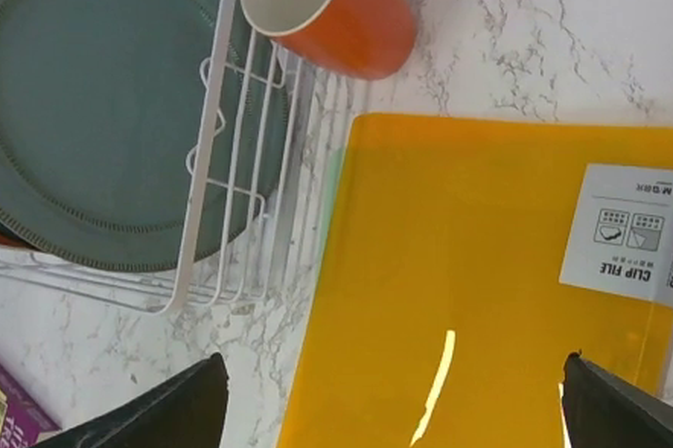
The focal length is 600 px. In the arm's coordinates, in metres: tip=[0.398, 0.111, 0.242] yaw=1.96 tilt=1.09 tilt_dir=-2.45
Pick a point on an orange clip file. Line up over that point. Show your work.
Orange clip file: at (480, 380)
Where the gripper would land: (589, 373)
Offset right in the image ≈ -0.063 m
Offset up in the image ≈ -0.003 m
Image right, in the arm's axes = (cos(yaw), sin(yaw)) = (cos(1.96), sin(1.96)) = (-0.379, 0.925)
Image up, in the arm's axes = (-sin(yaw), cos(yaw)) = (-0.925, -0.379)
Move = offset right · image right + offset up · image up = -0.063 · (-0.379, 0.925) + (-0.003) · (-0.925, -0.379) = (0.027, -0.057) m
Target = tip + move = (0.398, 0.111) + (0.027, -0.057) = (0.425, 0.054) m
Length of the move = √(0.027² + (-0.057)²) = 0.063 m
Already lined up (within 0.02 m)? 0.063 ≥ 0.02, so no
